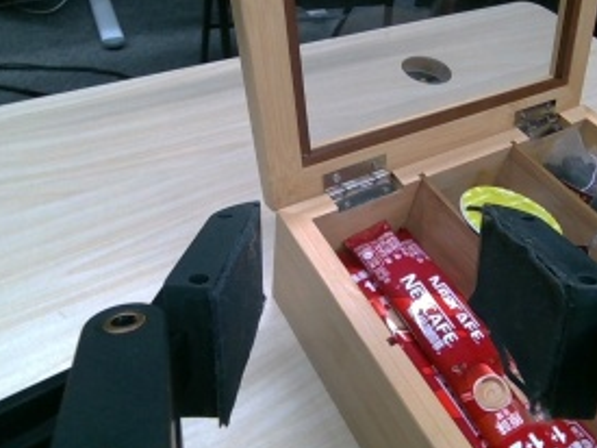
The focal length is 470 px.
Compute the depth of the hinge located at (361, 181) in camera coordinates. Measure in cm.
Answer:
23.9 centimeters.
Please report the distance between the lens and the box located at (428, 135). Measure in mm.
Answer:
254 millimeters.
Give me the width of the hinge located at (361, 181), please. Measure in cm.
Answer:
1.9 centimeters.
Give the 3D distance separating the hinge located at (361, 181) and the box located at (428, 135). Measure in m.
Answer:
0.048 meters.
